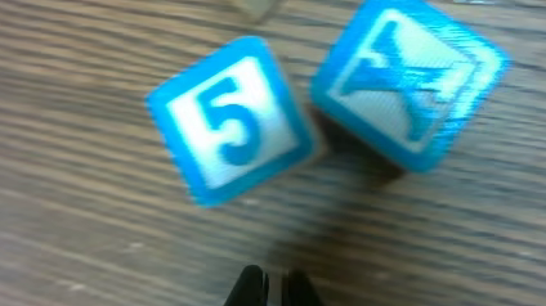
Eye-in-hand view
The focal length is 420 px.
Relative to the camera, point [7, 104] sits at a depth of 0.142 m.
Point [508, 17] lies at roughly 0.108 m from the camera.
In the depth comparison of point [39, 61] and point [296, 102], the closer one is point [296, 102].
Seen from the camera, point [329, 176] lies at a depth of 0.118 m.
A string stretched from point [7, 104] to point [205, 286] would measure 0.091 m.
